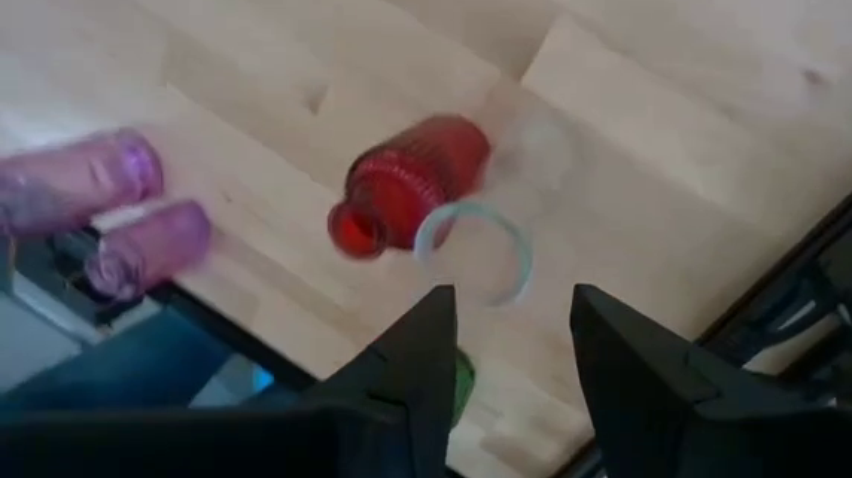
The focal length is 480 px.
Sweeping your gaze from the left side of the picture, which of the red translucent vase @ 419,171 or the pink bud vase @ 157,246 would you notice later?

the red translucent vase

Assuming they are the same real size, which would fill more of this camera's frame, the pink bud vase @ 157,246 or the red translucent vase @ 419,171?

the red translucent vase

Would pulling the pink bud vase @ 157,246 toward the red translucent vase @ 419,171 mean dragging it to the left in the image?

no

